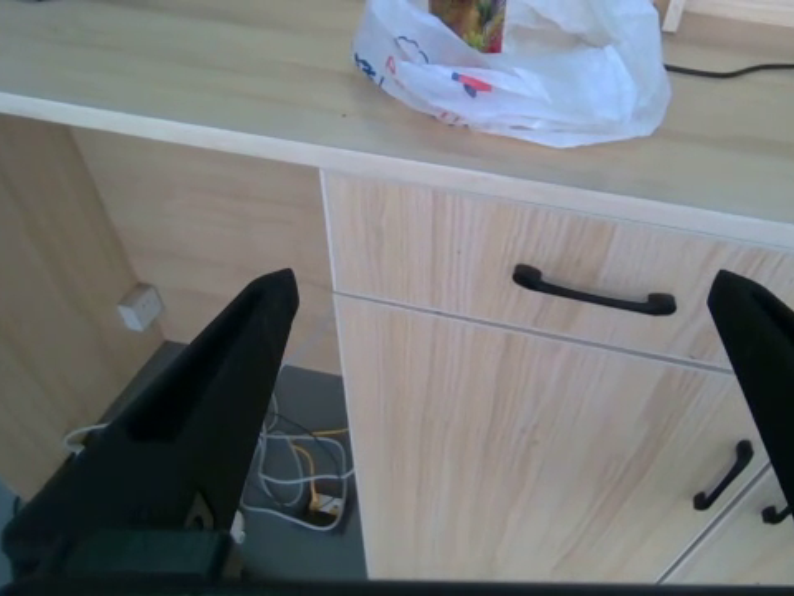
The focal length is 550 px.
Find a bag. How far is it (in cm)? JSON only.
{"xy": [573, 90], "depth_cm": 35.0}
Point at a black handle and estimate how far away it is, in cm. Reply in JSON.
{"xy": [705, 499], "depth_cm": 58.5}
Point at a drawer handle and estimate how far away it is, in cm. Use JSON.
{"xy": [660, 305], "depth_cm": 42.2}
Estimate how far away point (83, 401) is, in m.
1.19
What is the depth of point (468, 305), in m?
0.48
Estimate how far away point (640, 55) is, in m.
0.42
